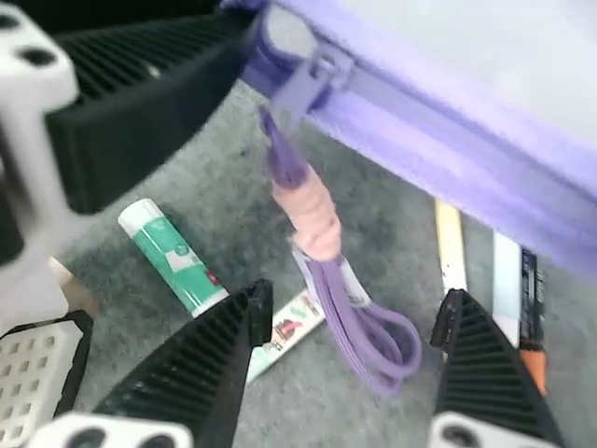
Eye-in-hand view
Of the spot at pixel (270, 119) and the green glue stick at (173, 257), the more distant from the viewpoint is the green glue stick at (173, 257).
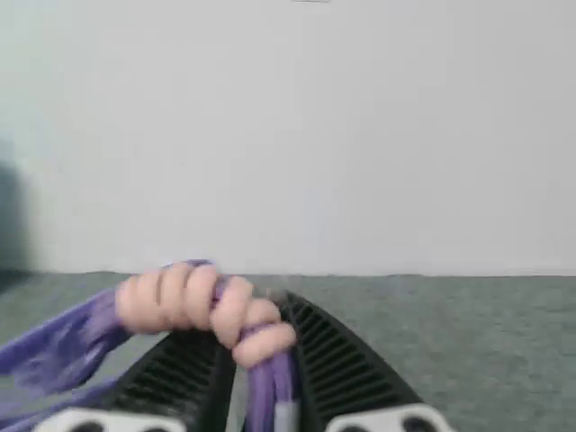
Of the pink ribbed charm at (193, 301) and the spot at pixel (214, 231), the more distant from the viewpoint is the spot at pixel (214, 231).
